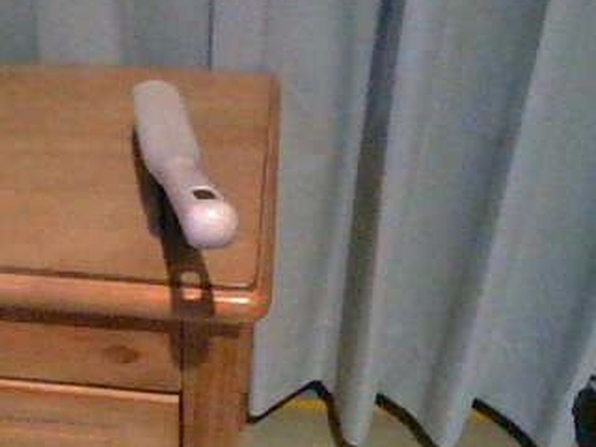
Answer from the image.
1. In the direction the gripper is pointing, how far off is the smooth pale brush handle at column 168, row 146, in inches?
around 13.3 inches
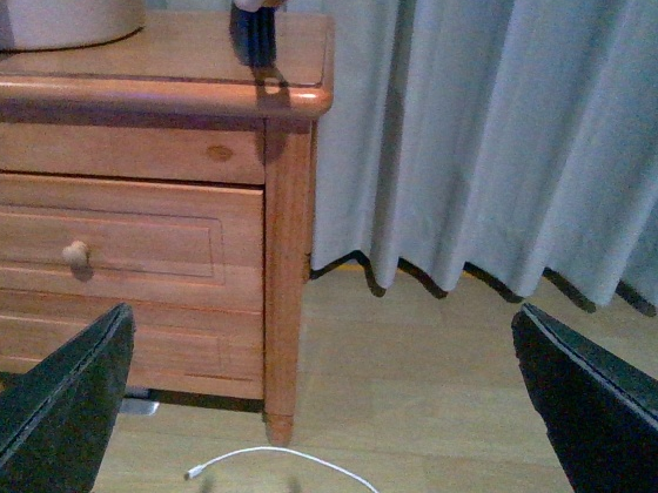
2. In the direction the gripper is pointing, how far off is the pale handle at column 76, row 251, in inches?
around 12.5 inches
